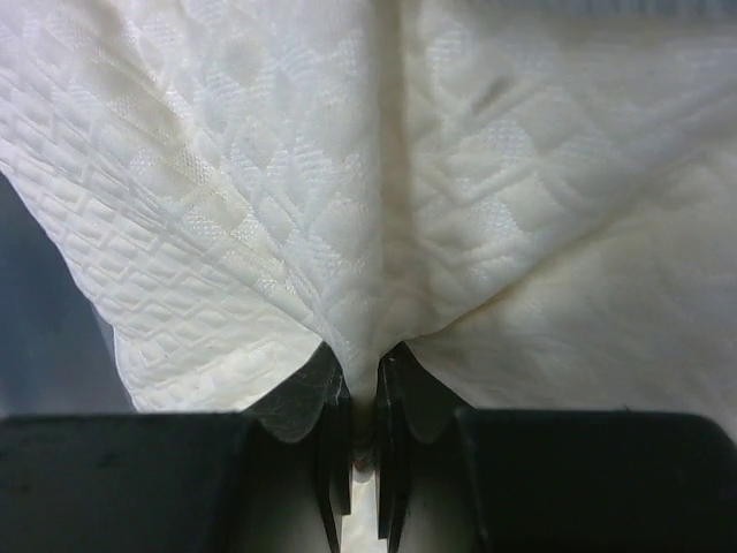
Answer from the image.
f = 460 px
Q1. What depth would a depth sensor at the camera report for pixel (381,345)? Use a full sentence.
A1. The depth of pixel (381,345) is 12.2 cm.

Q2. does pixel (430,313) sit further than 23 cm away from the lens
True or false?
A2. false

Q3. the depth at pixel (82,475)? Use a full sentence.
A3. The depth of pixel (82,475) is 3.1 cm.

